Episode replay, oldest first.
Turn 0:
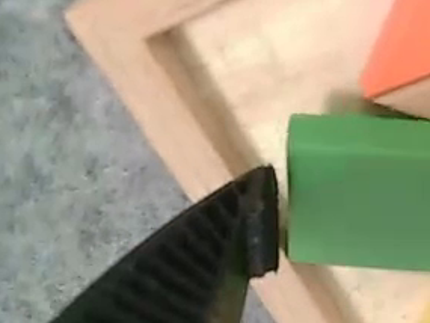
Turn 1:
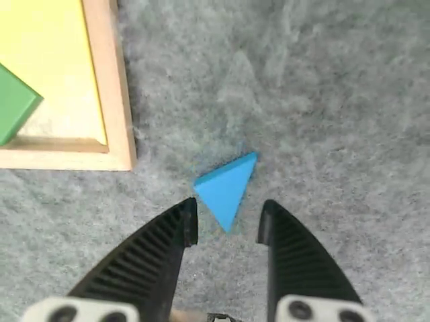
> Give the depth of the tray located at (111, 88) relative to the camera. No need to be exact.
12 cm.
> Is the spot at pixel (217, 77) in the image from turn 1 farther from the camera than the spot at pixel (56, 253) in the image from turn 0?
No.
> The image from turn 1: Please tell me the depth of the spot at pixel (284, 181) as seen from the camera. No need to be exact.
15 cm.
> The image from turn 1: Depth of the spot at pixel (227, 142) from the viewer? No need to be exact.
14 cm.
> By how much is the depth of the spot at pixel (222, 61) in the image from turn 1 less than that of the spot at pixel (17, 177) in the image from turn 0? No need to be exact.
2 cm.
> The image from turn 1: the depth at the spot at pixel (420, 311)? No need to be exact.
20 cm.
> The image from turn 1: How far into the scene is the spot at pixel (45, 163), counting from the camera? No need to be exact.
14 cm.
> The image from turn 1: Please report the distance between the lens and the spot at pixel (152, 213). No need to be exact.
17 cm.
